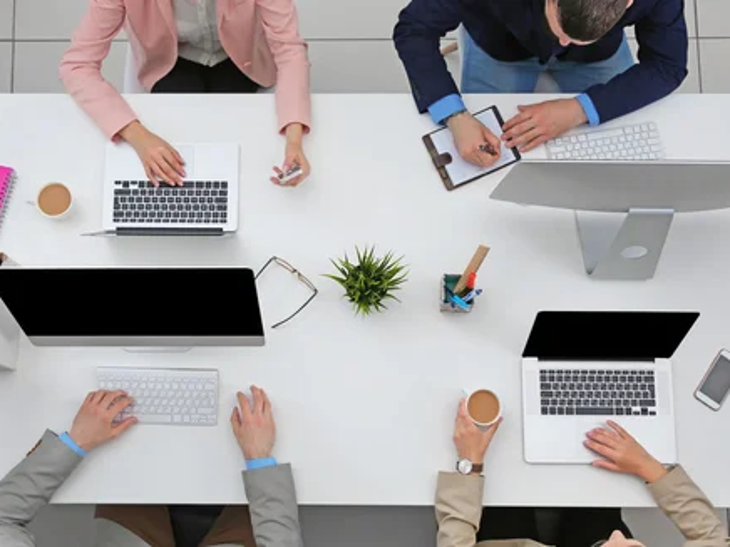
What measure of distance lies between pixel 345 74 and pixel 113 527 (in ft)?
5.17

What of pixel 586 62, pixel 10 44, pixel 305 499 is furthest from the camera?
pixel 10 44

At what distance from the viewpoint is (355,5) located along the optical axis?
2.66m

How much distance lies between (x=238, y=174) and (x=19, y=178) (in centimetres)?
48

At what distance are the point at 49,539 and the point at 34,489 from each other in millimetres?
796

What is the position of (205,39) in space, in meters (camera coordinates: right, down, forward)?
(-0.40, -0.59, 2.01)

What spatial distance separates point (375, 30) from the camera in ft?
8.71

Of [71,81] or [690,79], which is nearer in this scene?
[71,81]

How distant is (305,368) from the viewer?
5.43ft

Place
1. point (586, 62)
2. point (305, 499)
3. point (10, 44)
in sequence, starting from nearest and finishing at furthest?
1. point (305, 499)
2. point (586, 62)
3. point (10, 44)

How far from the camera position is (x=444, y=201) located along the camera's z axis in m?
1.75

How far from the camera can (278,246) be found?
1716mm

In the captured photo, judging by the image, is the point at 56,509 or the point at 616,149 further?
the point at 56,509

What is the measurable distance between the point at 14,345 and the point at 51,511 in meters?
0.84

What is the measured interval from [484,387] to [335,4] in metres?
1.56

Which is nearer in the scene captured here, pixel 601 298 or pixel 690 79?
pixel 601 298

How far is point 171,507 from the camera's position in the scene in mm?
1916

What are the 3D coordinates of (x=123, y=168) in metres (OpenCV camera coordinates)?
(-0.53, -0.23, 1.73)

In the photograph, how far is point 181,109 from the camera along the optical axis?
5.87 ft

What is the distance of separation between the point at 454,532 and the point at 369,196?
722 mm

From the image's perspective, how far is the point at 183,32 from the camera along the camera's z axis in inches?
77.8

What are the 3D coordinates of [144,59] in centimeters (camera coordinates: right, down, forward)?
(-55, -54, 200)

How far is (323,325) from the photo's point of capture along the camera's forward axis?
1.68m
